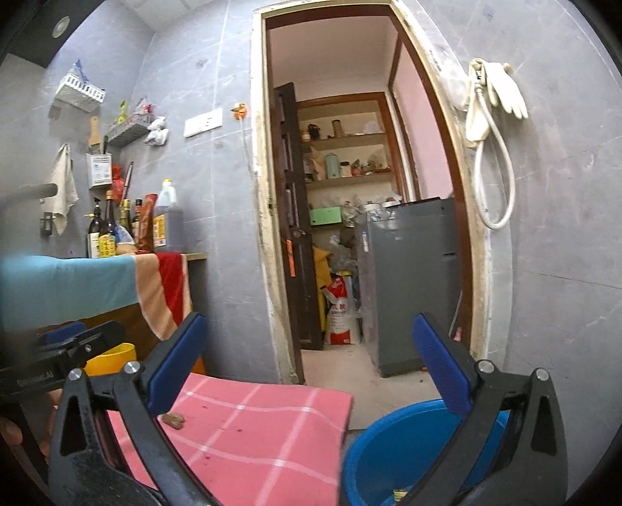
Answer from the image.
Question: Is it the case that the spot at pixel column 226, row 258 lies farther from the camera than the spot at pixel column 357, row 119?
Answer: No.

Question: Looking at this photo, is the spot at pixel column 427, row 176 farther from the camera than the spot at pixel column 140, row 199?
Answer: Yes.

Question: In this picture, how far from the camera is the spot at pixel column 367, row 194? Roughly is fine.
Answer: 2.0 m.

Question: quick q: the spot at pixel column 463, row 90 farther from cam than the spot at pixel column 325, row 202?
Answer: No.

